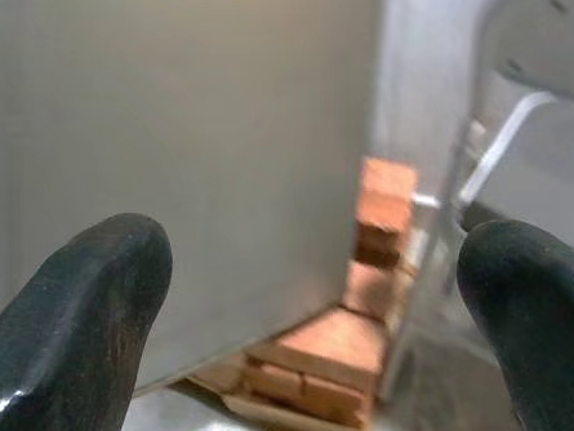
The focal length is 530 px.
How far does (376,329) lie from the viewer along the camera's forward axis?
0.79m

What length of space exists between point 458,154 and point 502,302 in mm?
595

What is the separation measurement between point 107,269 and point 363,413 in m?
0.81

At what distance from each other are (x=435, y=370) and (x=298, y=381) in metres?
0.27

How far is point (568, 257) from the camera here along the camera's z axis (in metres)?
0.08

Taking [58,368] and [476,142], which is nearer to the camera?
[58,368]

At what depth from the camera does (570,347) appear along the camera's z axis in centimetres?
7.0

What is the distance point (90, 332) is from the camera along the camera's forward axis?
6.7cm

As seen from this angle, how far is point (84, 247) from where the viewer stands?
0.08m

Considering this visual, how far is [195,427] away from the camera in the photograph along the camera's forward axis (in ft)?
2.83

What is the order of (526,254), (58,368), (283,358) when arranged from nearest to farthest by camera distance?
(58,368), (526,254), (283,358)

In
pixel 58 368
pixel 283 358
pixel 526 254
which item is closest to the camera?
pixel 58 368

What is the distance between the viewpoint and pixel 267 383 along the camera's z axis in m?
0.84

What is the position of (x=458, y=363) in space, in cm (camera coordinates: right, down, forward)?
(30.5, 26.3, 93.7)

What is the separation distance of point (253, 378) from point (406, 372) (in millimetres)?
275

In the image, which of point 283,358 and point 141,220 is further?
point 283,358

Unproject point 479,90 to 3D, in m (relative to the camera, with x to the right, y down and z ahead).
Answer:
(0.209, -0.135, 0.572)

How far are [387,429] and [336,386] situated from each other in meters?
0.14

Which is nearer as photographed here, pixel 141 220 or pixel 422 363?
pixel 141 220

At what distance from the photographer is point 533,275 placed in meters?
0.08

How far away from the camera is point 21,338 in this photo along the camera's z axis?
0.06m

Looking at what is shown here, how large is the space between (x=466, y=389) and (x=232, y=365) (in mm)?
401

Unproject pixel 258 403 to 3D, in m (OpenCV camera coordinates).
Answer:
(-0.046, 0.303, 0.850)
